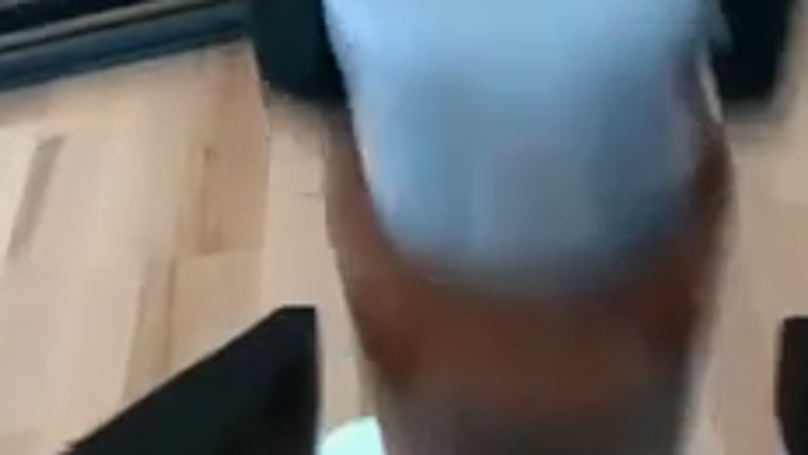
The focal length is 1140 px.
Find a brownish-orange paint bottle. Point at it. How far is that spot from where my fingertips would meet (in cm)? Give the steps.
Where the fingertips would meet: pixel (552, 359), depth ≈ 11.0 cm
Brownish-orange paint bottle: pixel (526, 152), depth ≈ 6.9 cm
Forward = object depth - fingertip depth = 6.9 - 11.0 = -4.1 cm
Right of the fingertips ≈ -0.5 cm
Down from the fingertips ≈ -2.0 cm
Distance = √(forward² + right² + down²) = √((-4.1)² + (-0.5)² + (-2.0)²) = 4.6 cm
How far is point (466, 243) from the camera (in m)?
0.076
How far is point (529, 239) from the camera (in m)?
0.074
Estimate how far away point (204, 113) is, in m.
0.580
